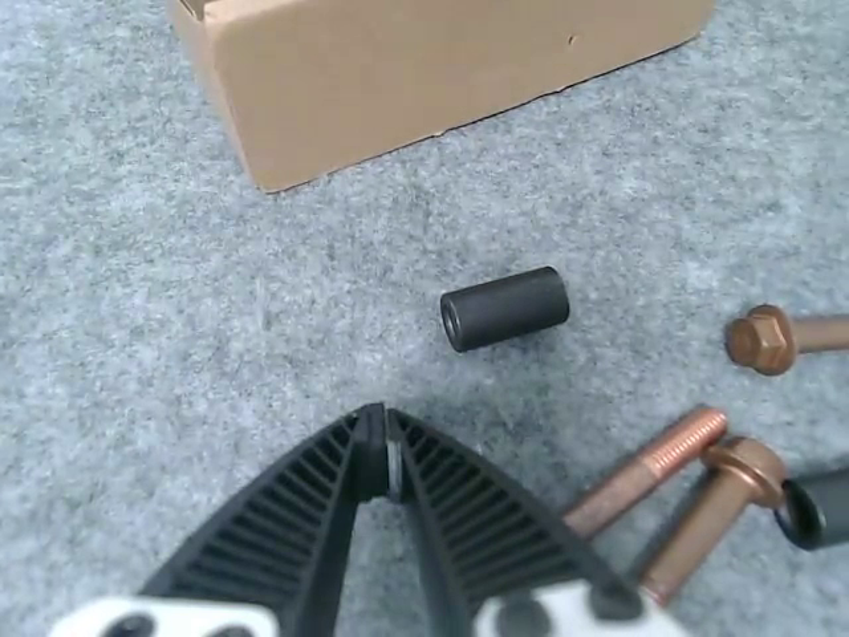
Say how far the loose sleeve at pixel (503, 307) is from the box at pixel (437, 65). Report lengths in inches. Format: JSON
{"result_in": 3.2}
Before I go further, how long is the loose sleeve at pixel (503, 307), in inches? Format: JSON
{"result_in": 1.4}
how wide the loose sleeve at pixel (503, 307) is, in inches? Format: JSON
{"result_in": 0.7}
